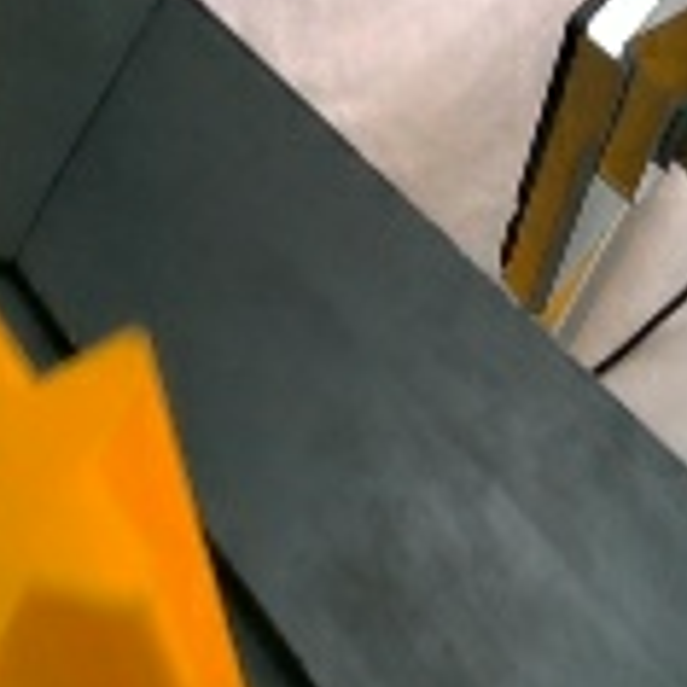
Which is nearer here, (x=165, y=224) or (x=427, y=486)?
(x=427, y=486)

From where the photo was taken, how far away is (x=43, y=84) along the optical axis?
0.519 meters

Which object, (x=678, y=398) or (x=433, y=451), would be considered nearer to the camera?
(x=433, y=451)

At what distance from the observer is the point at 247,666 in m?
0.398

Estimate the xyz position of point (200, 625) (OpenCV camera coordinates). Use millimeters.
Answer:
(-32, 47, 207)

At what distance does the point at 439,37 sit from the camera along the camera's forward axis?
65.3 cm

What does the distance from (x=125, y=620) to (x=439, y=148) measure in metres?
0.524

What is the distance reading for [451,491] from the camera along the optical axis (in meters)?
0.454

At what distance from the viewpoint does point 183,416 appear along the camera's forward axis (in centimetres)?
46.2

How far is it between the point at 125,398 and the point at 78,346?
1.130 ft

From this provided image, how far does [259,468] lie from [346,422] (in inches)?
1.91

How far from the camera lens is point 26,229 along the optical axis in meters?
0.504

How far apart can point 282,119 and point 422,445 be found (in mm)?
192

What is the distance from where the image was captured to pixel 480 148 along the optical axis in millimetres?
624

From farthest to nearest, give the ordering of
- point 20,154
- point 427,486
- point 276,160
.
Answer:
point 276,160 > point 20,154 > point 427,486

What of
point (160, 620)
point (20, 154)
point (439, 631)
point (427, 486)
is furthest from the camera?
point (20, 154)

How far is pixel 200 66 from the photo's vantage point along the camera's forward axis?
584mm

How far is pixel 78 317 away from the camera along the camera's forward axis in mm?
487

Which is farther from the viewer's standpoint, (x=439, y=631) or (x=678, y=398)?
(x=678, y=398)

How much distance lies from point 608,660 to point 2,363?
1.100 feet

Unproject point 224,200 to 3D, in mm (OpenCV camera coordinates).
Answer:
(-71, -63, 532)

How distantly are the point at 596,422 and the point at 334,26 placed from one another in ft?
1.091

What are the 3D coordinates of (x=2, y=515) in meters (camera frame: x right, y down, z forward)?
(-0.053, 0.020, 0.141)
